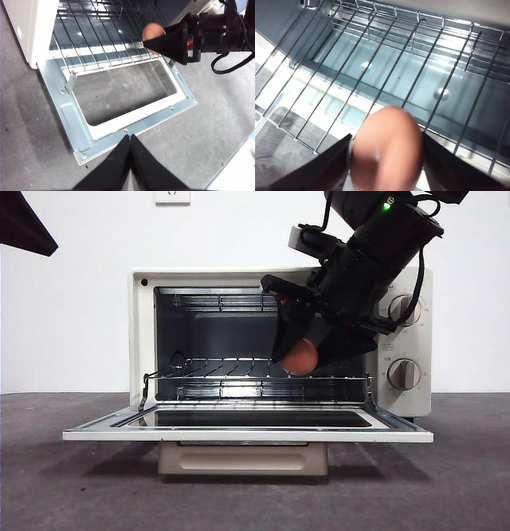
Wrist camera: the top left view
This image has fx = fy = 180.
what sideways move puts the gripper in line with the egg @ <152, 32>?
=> Best guess: 40 mm to the right.
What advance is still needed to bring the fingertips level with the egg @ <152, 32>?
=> 252 mm.
